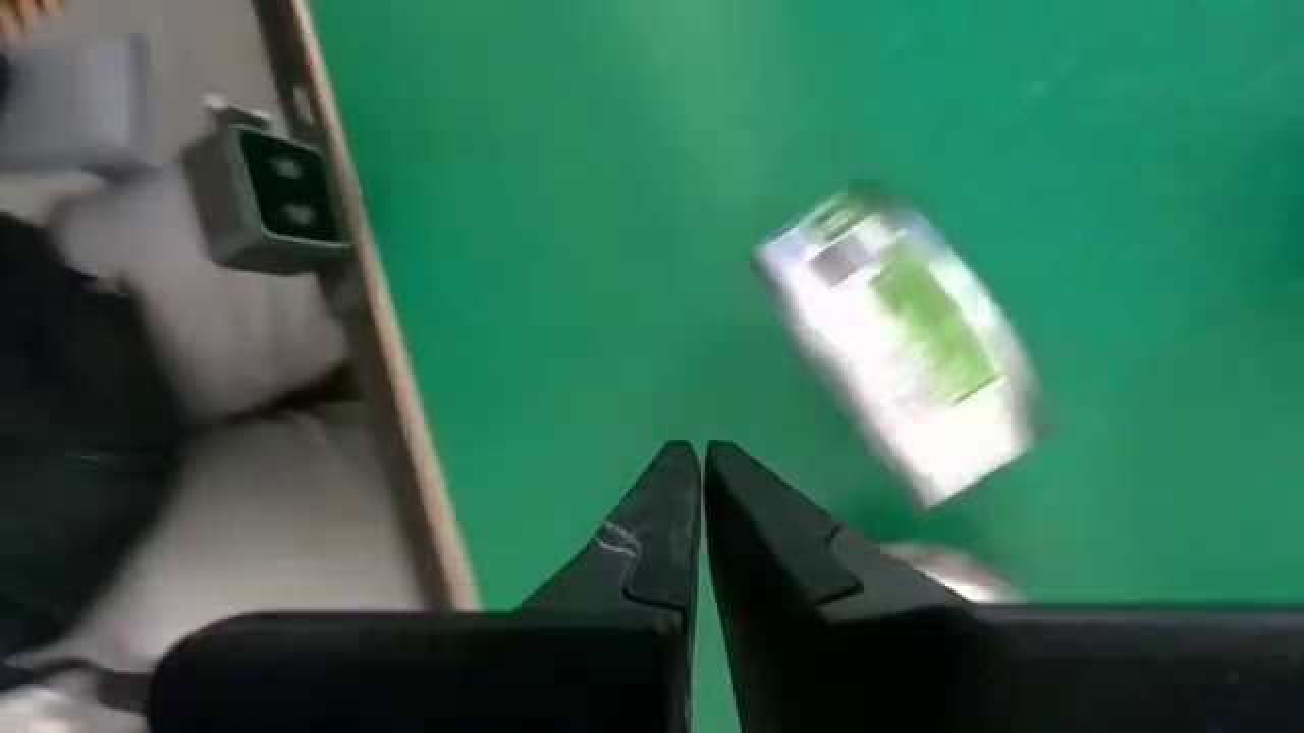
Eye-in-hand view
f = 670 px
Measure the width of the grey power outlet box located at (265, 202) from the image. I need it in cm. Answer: around 4.6 centimetres
